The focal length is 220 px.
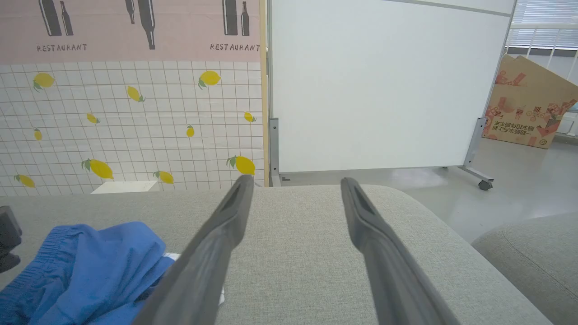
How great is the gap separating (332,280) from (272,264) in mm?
72

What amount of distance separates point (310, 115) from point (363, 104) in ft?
0.86

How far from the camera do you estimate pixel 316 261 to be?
0.28 metres

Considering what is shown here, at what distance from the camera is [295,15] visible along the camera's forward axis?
35.64 inches

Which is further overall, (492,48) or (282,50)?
(492,48)

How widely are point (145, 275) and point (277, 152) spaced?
92.0cm

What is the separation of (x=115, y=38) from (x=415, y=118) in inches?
51.39

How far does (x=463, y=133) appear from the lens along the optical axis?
118.3cm

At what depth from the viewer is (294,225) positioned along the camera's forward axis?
0.35m

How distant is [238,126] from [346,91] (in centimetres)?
52.6

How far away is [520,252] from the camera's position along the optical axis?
35.0cm

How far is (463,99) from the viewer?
3.647 feet

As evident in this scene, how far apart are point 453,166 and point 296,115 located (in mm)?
958

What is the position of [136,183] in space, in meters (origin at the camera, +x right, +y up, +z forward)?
(-0.637, -0.092, 0.917)

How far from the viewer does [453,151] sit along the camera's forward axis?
3.999 ft

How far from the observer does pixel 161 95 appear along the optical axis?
2.670ft

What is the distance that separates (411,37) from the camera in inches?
38.57

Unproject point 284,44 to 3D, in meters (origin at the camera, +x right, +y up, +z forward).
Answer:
(-0.020, 0.496, 0.938)

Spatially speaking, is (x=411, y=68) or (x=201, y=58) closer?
(x=201, y=58)

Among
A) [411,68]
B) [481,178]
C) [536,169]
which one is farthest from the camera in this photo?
[536,169]

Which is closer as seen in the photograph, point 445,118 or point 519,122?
point 445,118

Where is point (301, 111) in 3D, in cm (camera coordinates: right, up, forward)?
(5.9, 23.8, 105.5)

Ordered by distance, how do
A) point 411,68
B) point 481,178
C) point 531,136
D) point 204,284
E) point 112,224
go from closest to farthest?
point 204,284, point 112,224, point 411,68, point 481,178, point 531,136
